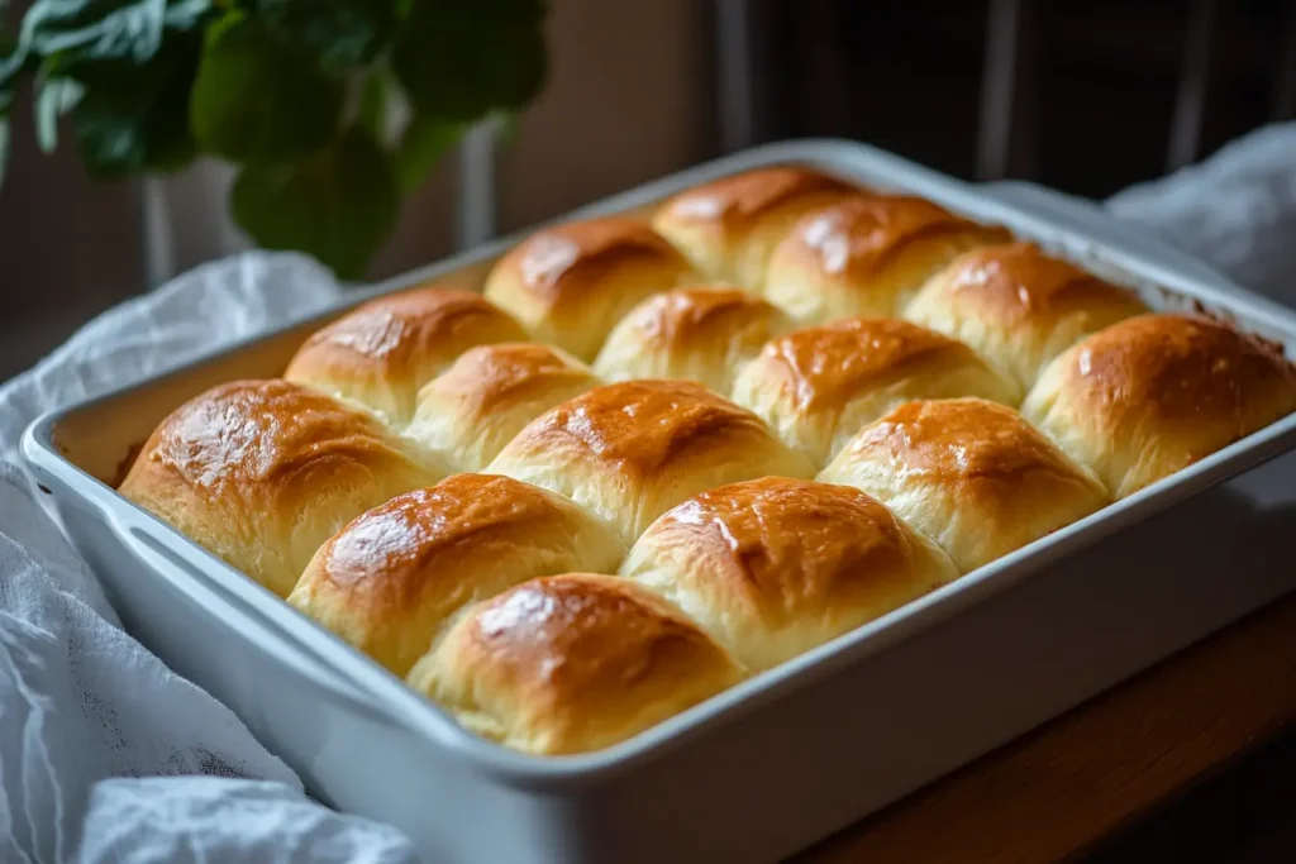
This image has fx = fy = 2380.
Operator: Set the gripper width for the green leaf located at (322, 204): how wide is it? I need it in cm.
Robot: 5.3 cm
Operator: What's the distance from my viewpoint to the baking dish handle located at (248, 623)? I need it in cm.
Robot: 54.3 cm
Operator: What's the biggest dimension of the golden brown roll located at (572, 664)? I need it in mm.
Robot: 71 mm
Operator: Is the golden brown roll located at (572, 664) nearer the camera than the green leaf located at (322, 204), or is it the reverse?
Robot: the golden brown roll
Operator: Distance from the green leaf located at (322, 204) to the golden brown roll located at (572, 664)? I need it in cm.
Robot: 28.9 cm
